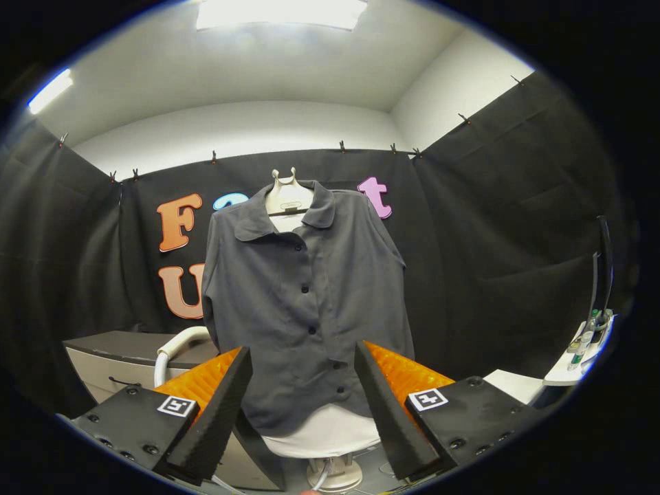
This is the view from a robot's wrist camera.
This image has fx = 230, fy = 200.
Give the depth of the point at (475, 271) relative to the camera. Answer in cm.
approximately 117.2cm
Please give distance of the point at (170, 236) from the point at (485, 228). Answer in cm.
approximately 194.9cm
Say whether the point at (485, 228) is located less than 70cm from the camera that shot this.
no
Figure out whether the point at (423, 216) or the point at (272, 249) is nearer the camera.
the point at (272, 249)
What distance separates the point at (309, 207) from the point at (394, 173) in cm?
approximately 123.0cm
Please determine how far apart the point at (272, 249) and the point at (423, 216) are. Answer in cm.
approximately 122.7cm
